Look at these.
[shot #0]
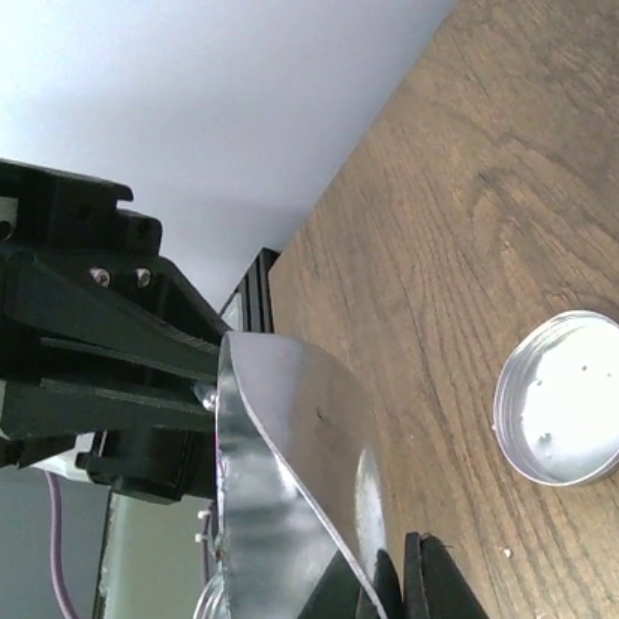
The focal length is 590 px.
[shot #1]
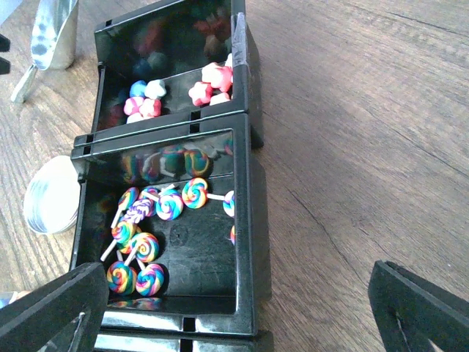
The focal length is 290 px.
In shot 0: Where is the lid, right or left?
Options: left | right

right

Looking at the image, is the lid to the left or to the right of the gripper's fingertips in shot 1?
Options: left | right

left

